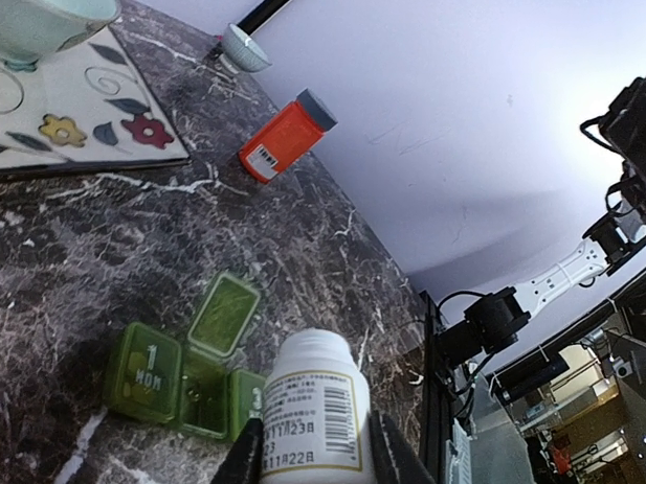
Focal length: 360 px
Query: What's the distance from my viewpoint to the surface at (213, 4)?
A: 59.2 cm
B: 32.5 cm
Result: A
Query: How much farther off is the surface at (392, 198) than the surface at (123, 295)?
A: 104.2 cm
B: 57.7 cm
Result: B
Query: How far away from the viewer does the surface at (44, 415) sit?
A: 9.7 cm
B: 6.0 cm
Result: A
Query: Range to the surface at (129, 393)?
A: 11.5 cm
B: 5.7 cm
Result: A
